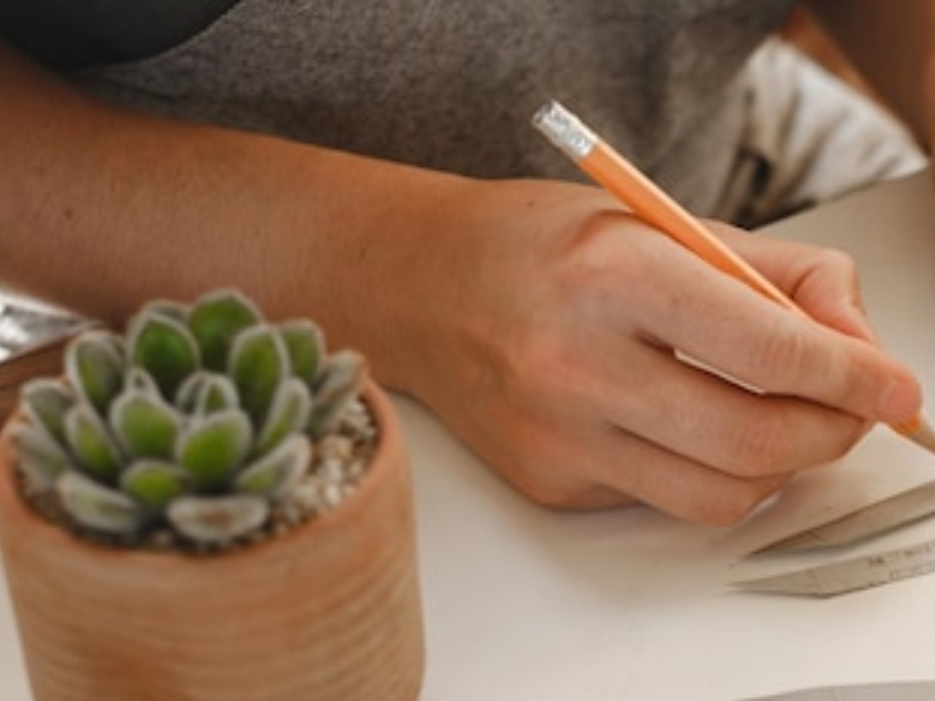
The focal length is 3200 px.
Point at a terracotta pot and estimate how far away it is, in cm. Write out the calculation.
Position in the image: (223, 657)
Endpoints: (25, 669), (421, 645)
Size in pixels = √((421 − 25)² + (669 − 645)²) = 397 px
Physical size ≈ 8.1 cm
Distance = focal length × physical size / size in pixels = 3200 × 8.1 / 397 = 65.3 cm
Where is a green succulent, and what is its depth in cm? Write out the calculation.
Position in the image: (184, 420)
Endpoints: (19, 465), (361, 369)
Size in pixels = √((361 − 19)² + (465 − 369)²) = 355 px
Physical size ≈ 7.1 cm
Distance = focal length × physical size / size in pixels = 3200 × 7.1 / 355 = 64.0 cm
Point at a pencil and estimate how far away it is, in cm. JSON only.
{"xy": [684, 229], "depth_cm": 76.0}
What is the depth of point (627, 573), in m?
0.760
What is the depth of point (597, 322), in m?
0.745
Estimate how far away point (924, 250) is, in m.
0.883
